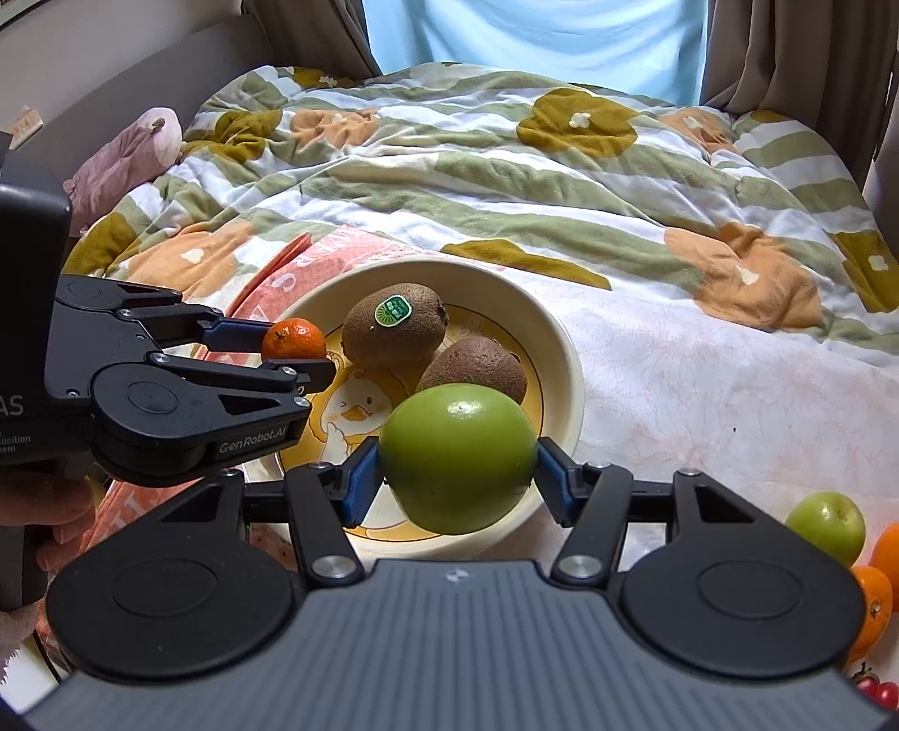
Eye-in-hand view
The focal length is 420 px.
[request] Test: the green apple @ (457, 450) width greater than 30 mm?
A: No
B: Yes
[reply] B
